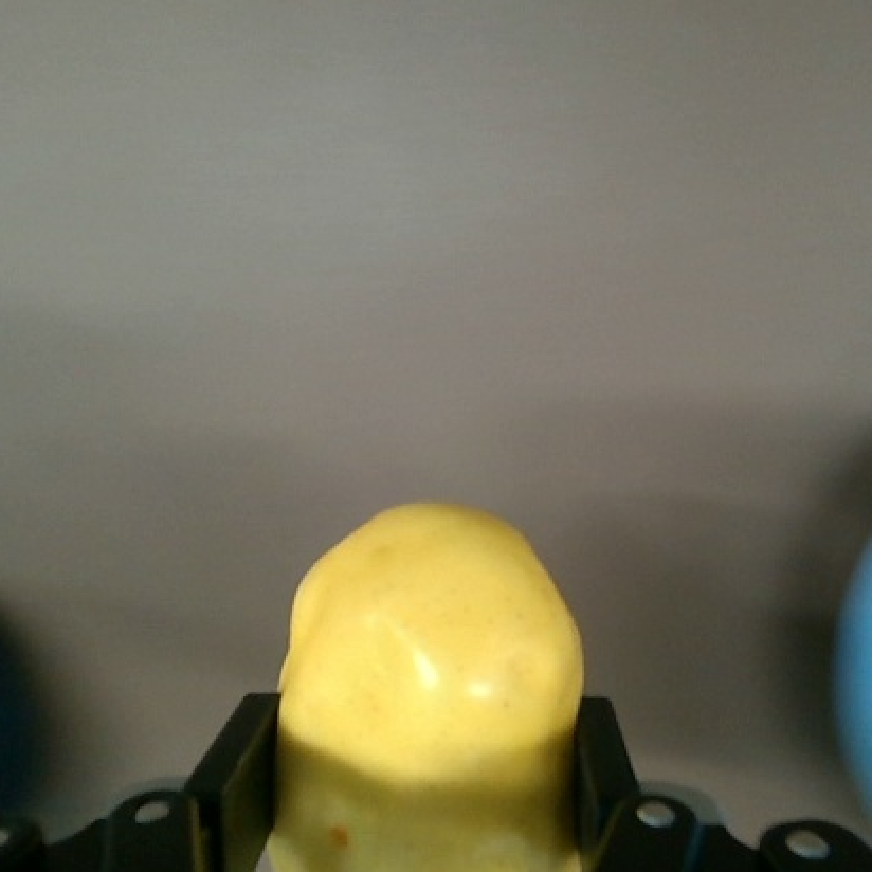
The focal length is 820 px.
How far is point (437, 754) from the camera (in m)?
0.135
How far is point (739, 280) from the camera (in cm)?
26.8
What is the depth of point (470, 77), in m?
0.271
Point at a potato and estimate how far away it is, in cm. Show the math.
Pixel: (430, 714)
Edge pixels: (278, 723), (576, 723)
Size in pixels = 576 - 278 = 298 px
Physical size ≈ 5.3 cm
Distance = focal length × physical size / size in pixels = 820 × 5.3 / 298 = 14.6 cm
